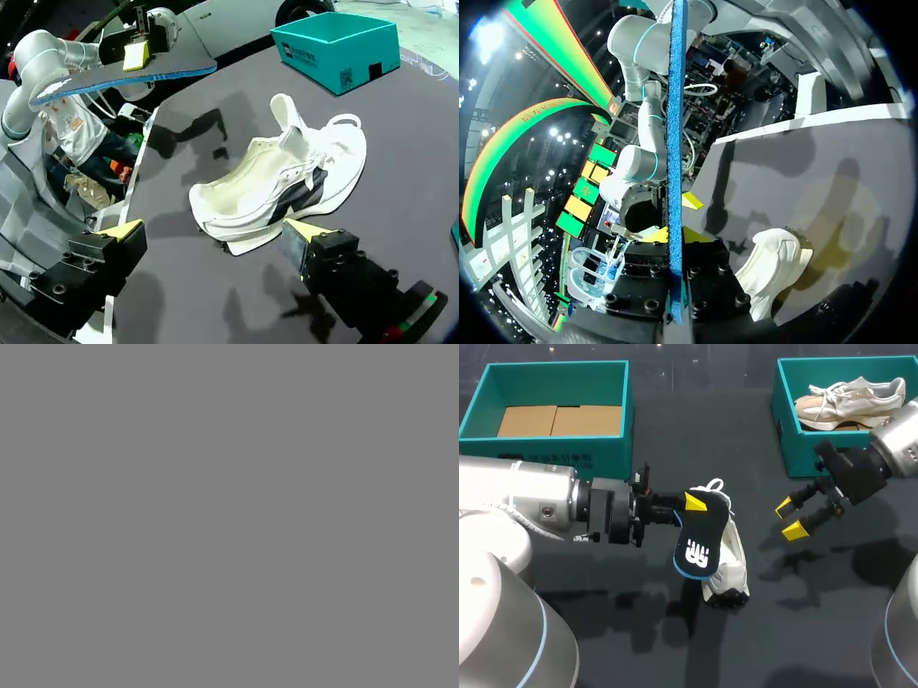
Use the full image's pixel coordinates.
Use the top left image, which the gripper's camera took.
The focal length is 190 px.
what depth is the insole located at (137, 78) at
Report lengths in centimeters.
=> Looks like 13.6 cm.
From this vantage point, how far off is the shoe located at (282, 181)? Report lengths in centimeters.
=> That's 20.1 cm.
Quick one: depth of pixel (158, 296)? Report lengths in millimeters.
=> Estimated at 270 mm.
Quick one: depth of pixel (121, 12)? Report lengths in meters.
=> That's 1.565 m.
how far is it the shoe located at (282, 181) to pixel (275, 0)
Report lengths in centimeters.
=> About 279.8 cm apart.
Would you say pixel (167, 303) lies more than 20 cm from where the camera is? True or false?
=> True
